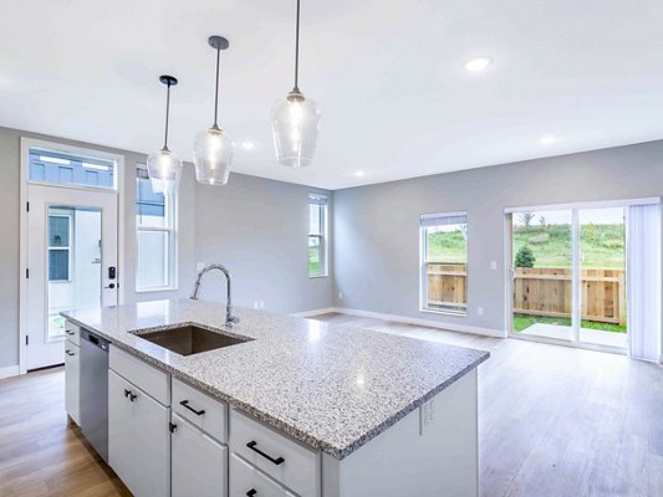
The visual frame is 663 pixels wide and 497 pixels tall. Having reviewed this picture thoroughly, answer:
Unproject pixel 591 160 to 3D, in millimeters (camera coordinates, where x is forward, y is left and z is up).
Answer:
(4603, -3330, 1122)

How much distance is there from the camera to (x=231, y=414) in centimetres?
121

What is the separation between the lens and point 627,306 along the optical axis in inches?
174

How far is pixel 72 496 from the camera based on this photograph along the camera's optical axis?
199 cm

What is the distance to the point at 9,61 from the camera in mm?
2446

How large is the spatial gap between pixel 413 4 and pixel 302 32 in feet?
2.10

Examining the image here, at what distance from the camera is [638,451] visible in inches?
93.4

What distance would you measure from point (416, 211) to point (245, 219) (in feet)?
9.65

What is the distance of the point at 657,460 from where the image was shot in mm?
2281

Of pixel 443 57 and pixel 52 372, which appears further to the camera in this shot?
pixel 52 372

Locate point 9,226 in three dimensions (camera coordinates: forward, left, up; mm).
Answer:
(3786, 3382, 228)

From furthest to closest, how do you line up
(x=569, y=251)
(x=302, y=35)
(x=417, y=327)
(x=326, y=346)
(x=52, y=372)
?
(x=417, y=327) → (x=569, y=251) → (x=52, y=372) → (x=302, y=35) → (x=326, y=346)

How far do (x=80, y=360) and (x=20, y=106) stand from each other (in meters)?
2.41

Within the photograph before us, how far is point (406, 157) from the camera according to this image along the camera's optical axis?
4.93 meters

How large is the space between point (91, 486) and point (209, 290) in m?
3.57

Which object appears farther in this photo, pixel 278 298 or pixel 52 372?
pixel 278 298

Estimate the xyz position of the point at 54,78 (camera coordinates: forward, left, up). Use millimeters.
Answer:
(2700, 2077, 1271)

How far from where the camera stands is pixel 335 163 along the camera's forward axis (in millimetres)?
5242

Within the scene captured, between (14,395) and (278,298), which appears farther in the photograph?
(278,298)

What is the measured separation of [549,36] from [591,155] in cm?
320

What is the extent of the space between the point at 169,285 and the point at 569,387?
4.90m

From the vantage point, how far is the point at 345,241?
741 centimetres

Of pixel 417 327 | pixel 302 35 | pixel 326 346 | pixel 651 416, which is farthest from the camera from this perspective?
pixel 417 327
